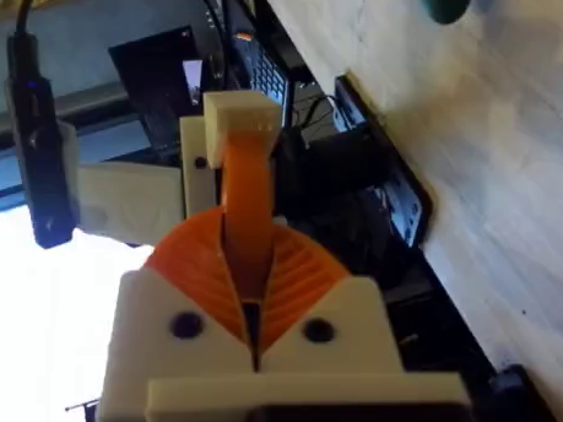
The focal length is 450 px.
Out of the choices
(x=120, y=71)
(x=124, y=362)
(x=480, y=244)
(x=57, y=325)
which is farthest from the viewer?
(x=57, y=325)

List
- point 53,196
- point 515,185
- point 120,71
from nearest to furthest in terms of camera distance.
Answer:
point 515,185
point 53,196
point 120,71

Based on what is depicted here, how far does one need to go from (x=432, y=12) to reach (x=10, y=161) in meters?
3.141

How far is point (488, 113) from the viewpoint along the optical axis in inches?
11.14

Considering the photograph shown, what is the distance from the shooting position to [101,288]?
251.3cm

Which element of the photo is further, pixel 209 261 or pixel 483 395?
pixel 483 395

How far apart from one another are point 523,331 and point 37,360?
2.553 metres

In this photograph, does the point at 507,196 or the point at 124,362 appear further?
the point at 507,196

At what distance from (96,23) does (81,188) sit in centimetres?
282.7

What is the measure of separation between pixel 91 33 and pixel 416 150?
286.5cm

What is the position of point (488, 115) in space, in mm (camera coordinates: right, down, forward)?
(125, -58, 283)

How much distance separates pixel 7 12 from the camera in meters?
2.341

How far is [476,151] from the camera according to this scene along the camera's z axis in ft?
1.007

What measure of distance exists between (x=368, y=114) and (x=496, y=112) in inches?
7.39

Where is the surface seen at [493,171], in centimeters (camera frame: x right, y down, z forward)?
(13.3, -2.5, 29.5)

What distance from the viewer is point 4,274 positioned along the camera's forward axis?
2.490m

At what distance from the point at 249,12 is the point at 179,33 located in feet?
3.713

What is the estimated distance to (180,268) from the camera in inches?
6.46

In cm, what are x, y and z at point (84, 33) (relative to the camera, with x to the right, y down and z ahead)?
(-122.9, -110.6, 269.8)

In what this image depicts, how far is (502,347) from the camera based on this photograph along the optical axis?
348mm

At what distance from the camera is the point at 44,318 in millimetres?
2399

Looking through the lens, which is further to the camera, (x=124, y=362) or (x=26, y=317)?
(x=26, y=317)

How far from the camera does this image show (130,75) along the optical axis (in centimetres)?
186.9
